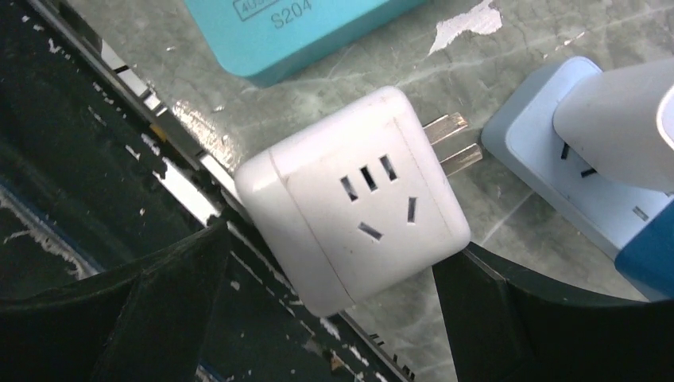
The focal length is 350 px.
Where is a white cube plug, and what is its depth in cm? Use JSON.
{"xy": [350, 202], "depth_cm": 9.9}
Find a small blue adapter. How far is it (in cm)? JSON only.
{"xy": [270, 36], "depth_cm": 11.7}
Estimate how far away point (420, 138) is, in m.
0.098
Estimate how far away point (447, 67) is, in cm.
15.0
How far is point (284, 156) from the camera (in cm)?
9.9
